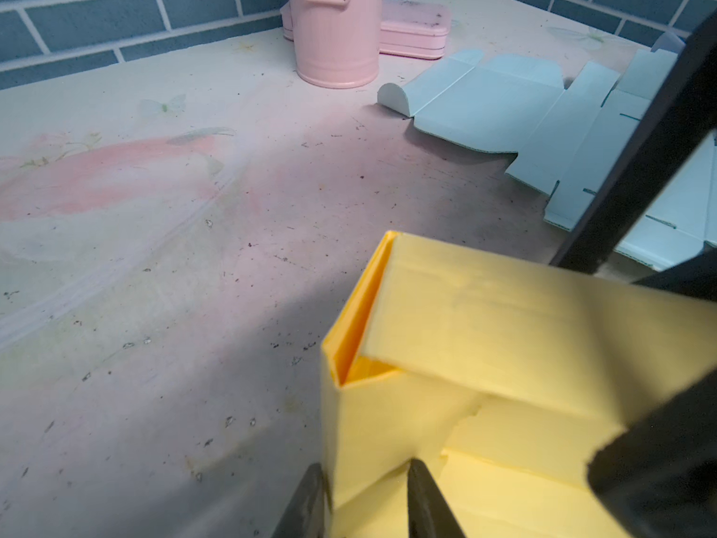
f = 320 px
Prompt: Tell me how far into the scene the point at 681,114 sits, measured from the camera. Answer in a sentence.
Response: The point at 681,114 appears at a camera distance of 0.072 m.

Prompt: distance from camera to the point at 202,154? Answer in a sentence.
Response: The z-distance from the camera to the point at 202,154 is 0.275 m.

Prompt: Give me the depth of the point at 311,169. Answer in a sentence.
Response: The range from the camera to the point at 311,169 is 0.264 m.

Prompt: Out of the point at 375,173 and the point at 87,286, which one is the farther away? Answer in a sentence.
Response: Between the point at 375,173 and the point at 87,286, the greater distance from the camera belongs to the point at 375,173.

